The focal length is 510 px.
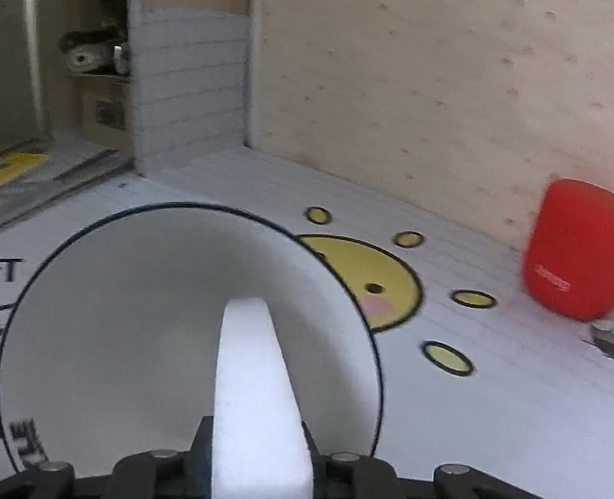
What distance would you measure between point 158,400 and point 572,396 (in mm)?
252

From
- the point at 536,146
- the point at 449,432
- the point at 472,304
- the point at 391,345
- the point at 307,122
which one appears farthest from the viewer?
the point at 307,122

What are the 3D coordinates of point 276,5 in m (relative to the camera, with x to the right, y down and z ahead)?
(-0.028, -0.281, 0.527)

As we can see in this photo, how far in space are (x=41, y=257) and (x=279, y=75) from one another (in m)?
0.342

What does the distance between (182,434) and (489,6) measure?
41.2 centimetres

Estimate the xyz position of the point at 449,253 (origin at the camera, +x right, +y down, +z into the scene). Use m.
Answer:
(0.125, 0.001, 0.430)

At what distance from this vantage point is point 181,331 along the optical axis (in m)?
0.179

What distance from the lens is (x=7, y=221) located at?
40.4cm

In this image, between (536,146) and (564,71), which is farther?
(536,146)

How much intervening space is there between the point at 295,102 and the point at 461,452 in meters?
0.439

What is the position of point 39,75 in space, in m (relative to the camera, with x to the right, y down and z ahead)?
(-0.358, -0.254, 0.596)

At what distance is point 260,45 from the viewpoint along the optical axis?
1.851ft

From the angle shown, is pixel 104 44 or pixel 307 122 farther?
pixel 307 122

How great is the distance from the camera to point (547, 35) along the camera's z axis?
0.364 meters

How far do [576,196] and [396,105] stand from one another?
0.690 ft

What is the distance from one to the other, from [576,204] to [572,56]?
13.1cm

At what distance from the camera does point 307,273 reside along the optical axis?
0.549 feet

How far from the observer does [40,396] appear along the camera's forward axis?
15.5 cm

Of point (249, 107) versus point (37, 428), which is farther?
point (249, 107)

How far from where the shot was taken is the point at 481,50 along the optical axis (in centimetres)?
41.0

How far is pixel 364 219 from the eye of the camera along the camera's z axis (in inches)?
18.47

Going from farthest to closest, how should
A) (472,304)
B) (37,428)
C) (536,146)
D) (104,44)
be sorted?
1. (104,44)
2. (536,146)
3. (472,304)
4. (37,428)

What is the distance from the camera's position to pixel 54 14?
57.3 centimetres
